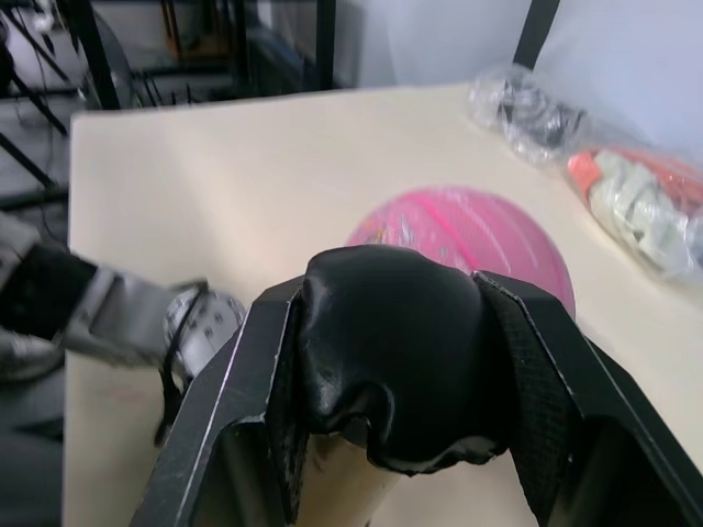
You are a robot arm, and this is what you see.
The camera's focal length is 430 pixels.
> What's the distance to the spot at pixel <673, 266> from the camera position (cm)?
49.1 cm
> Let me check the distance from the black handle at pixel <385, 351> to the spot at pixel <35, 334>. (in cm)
28.7 cm
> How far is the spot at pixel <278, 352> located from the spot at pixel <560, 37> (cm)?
113.6 cm
